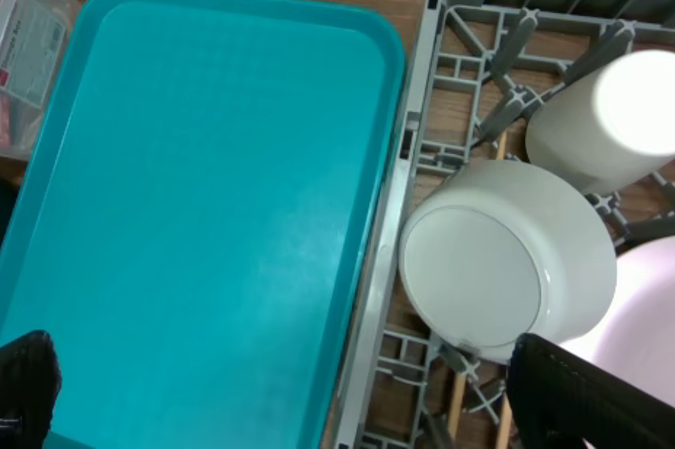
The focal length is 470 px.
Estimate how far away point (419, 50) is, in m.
0.280
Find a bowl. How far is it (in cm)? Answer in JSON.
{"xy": [511, 260], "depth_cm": 23.9}
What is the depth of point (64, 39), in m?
0.430
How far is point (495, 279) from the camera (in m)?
0.248
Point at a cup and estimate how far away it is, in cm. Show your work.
Location: (620, 115)
Endpoints: (592, 72), (651, 172)
Apparent span = √((651 - 592)² + (172 - 72)²) = 116 px
Real span ≈ 6.1 cm
Depth = focal length · real span / apparent span = 470 · 6.1 / 116 = 24.7 cm
